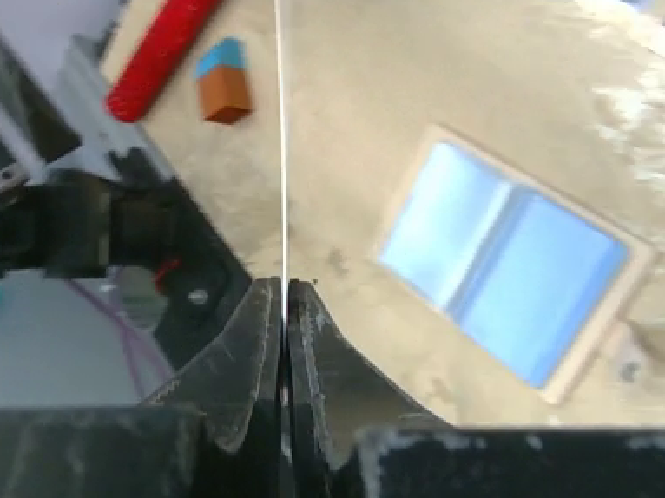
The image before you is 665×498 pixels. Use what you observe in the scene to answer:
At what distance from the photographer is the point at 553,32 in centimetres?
39.5

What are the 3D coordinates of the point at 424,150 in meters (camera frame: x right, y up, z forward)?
(0.060, 0.066, 0.453)

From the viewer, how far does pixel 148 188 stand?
2.095 ft

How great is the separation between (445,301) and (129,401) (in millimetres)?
374

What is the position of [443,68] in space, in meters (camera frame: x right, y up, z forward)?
(0.072, 0.118, 0.443)

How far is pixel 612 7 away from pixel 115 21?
0.56 meters

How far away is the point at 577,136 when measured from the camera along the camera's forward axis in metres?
0.39

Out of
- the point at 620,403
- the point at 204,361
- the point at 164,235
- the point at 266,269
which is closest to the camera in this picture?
the point at 204,361

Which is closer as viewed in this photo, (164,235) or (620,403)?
(620,403)

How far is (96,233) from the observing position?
524 millimetres

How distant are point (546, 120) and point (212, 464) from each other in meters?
0.39

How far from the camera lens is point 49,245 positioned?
1.665 feet

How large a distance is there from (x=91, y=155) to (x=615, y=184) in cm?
54.8

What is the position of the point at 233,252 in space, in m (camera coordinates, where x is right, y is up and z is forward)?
(-0.084, -0.003, 0.579)

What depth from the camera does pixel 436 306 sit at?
442 mm

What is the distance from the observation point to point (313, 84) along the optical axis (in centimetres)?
51.9

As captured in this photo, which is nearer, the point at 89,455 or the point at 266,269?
the point at 89,455

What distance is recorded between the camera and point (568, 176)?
39.0cm

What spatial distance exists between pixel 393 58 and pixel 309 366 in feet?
1.33

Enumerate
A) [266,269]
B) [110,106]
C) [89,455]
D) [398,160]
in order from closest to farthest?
[89,455]
[398,160]
[266,269]
[110,106]

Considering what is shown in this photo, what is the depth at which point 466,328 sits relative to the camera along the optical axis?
424 millimetres

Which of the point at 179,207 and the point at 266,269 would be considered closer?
the point at 266,269

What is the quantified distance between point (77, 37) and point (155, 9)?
0.14 metres
